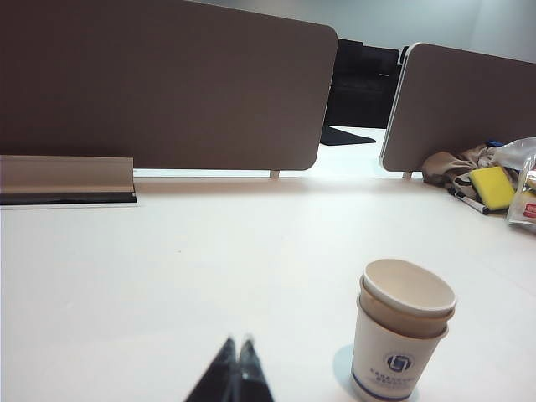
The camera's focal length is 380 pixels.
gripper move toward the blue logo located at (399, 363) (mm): right by 106, down by 181, forward by 140
